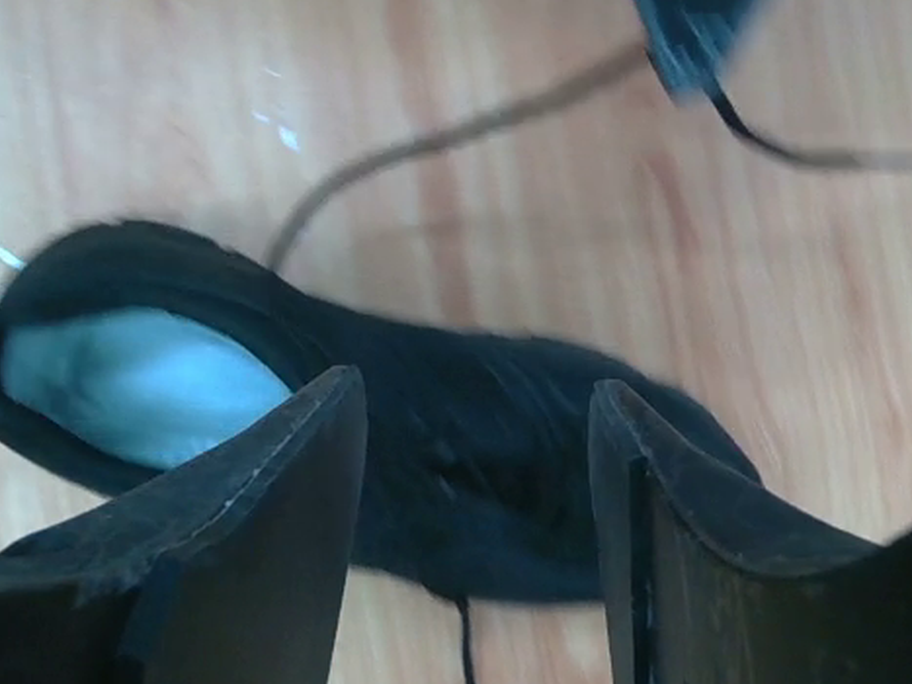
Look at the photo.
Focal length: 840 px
Question: Still short of the shoe at pixel (469, 413) after the jaws advance 4.3 centimetres straight ahead? Yes or no?
Answer: Yes.

Question: What's the sideways correction so the jaws line up with the shoe at pixel (469, 413)? Tell me briefly.
Answer: Roughly 0.6 centimetres to the left.

